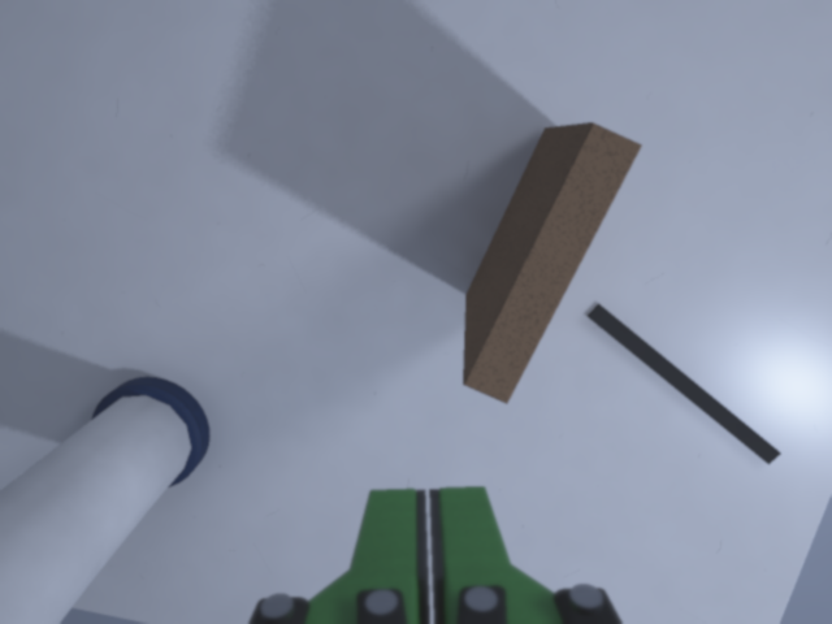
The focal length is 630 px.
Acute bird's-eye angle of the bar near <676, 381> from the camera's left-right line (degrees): 38
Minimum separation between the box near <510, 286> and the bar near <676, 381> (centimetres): 6.3
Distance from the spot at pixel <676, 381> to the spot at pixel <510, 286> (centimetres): 24.2
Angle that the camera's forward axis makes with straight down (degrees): 16
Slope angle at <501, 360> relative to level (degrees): 0
